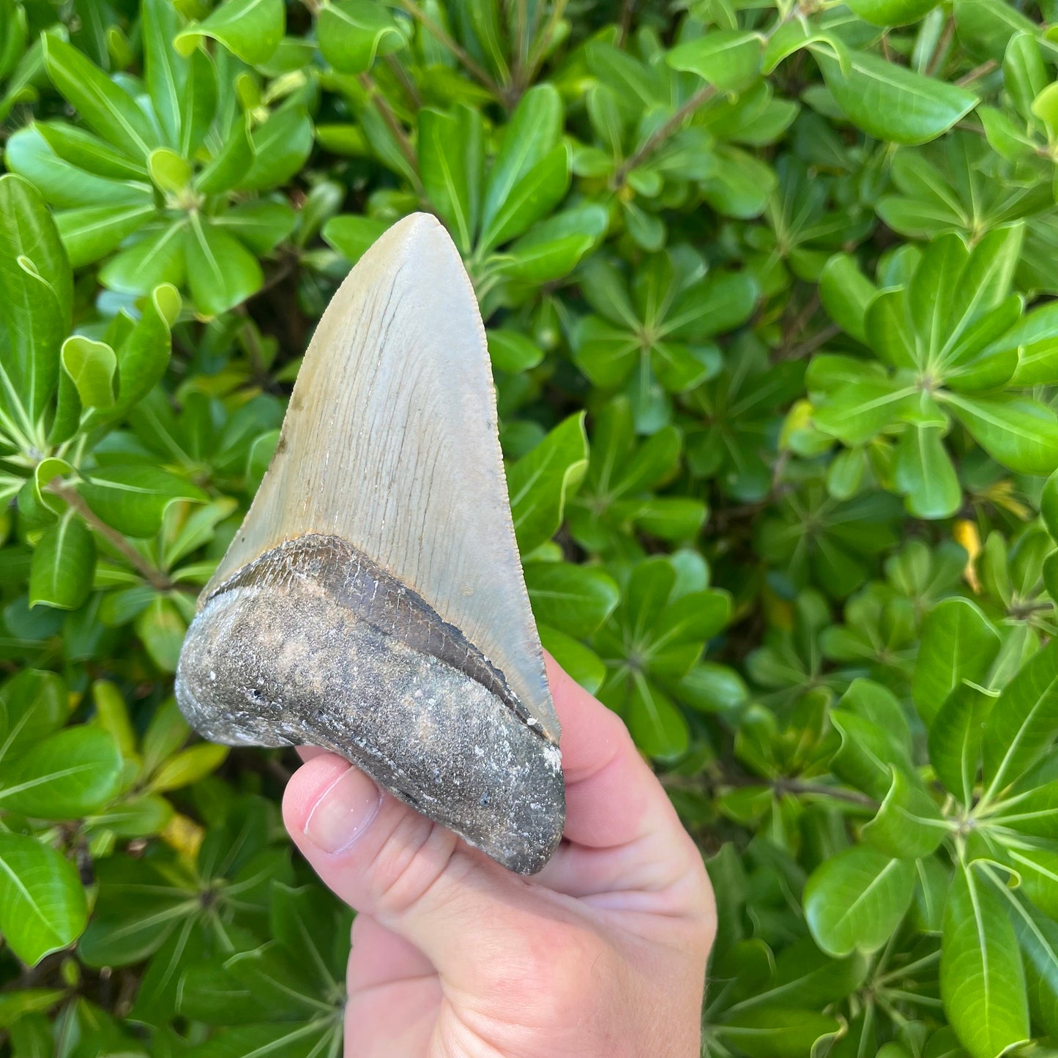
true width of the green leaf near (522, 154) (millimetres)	23
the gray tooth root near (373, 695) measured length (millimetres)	97
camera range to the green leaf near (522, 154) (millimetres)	328
